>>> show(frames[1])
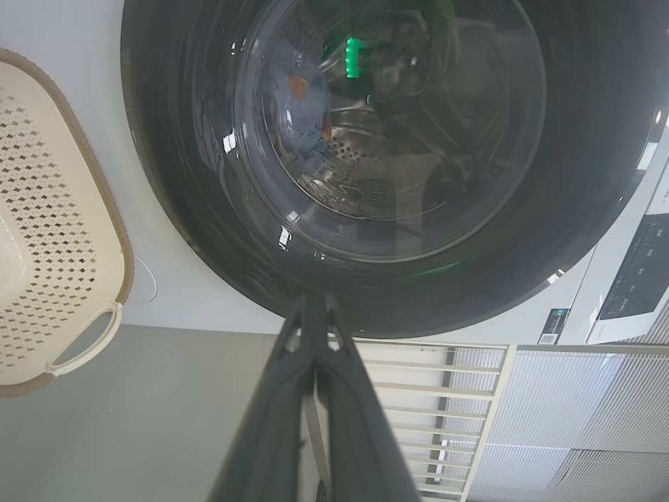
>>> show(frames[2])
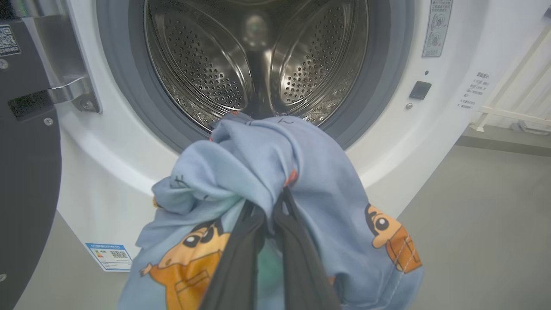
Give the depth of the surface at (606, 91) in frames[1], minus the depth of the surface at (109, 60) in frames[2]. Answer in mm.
61
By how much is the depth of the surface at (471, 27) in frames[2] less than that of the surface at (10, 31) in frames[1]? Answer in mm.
104
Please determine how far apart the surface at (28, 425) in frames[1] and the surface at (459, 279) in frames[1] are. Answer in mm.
559
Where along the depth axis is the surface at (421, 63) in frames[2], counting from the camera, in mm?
237
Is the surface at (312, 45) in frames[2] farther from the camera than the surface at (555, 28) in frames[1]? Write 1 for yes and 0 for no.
1
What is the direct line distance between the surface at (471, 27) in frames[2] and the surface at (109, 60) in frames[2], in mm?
378
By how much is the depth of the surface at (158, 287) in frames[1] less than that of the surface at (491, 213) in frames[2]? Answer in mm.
272
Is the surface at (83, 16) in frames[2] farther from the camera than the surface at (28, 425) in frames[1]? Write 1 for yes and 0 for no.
0
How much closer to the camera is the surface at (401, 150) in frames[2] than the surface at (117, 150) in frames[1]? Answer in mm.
72
